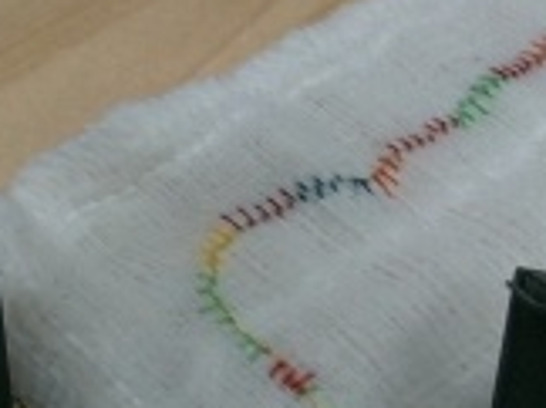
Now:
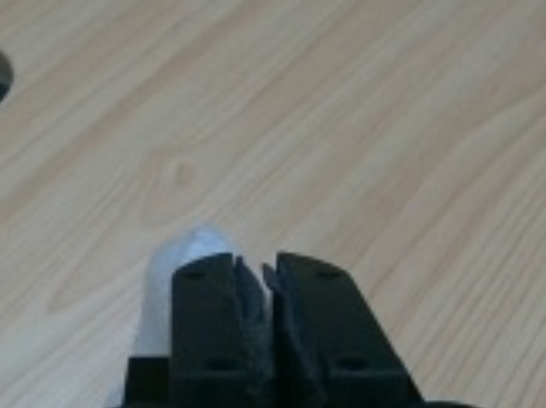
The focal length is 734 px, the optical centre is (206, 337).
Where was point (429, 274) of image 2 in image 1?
out of view
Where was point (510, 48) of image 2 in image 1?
out of view
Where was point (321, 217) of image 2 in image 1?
out of view
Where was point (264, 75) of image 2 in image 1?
out of view
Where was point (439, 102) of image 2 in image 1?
out of view
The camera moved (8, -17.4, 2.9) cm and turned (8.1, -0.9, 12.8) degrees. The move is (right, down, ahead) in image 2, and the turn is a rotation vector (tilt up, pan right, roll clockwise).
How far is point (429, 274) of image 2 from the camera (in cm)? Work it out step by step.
Same point in image 1: out of view, so can't triangulate
Depth by eye ≈ 20.8 cm
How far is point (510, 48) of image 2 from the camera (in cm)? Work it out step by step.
Same point in image 1: out of view, so can't triangulate
Depth by eye ≈ 26.1 cm
